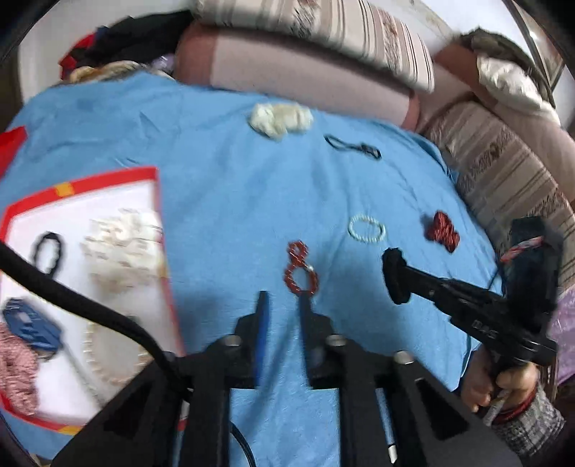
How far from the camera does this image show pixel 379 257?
0.29 meters

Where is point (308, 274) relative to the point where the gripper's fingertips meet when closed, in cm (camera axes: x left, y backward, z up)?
(-2.5, -11.3, -0.2)

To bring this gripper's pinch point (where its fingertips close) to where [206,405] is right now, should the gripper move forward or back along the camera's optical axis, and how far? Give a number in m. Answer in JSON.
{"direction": "back", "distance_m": 0.086}

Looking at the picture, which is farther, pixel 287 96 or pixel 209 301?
pixel 287 96

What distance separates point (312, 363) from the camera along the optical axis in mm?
67

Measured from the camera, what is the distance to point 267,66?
1.383ft

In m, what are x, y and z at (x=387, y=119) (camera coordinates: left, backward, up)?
(-0.335, -0.594, 0.402)

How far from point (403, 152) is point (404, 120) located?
0.21 meters

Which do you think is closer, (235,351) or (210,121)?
(235,351)

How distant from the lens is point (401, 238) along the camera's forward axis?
0.34 meters

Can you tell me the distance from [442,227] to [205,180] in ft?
1.37

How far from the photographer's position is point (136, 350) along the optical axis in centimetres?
14.0

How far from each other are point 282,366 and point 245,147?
29.9 centimetres

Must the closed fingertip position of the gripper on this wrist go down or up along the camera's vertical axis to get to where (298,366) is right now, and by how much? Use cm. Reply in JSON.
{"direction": "down", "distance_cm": 8.5}

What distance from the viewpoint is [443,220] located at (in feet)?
1.16

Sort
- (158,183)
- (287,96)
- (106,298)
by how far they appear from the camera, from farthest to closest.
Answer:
(287,96)
(158,183)
(106,298)

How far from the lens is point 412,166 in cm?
49.5

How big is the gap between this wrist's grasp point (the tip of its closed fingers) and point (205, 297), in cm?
9.9

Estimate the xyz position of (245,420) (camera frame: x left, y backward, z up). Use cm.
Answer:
(3.6, -14.3, -15.6)

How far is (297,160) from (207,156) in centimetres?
14.4

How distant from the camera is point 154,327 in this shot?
0.16 m

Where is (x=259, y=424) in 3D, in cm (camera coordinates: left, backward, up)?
(2.4, -14.4, -16.2)

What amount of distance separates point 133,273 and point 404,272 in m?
0.22

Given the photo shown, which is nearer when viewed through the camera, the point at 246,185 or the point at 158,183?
the point at 158,183

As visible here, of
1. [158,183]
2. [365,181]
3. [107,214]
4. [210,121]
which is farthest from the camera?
[365,181]

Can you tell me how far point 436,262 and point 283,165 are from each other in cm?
32.0

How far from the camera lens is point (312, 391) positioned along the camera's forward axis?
0.18 metres
